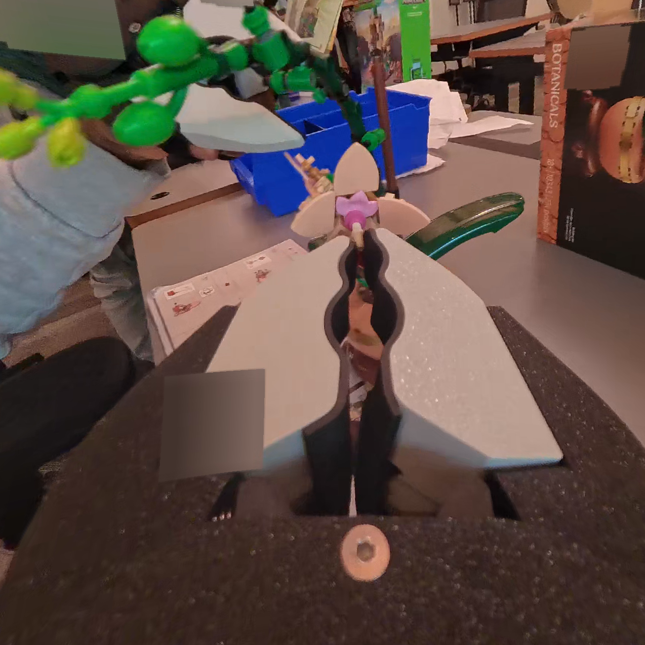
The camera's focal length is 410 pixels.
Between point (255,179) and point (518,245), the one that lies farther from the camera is point (255,179).
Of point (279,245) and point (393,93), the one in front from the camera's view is point (279,245).
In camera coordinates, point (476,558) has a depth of 5.1 centimeters.
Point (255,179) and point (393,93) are 30.2 centimeters apart.
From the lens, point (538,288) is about 33.2 centimeters away.
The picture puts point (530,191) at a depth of 47.4 centimeters.
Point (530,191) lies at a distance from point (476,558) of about 52.7 centimeters.
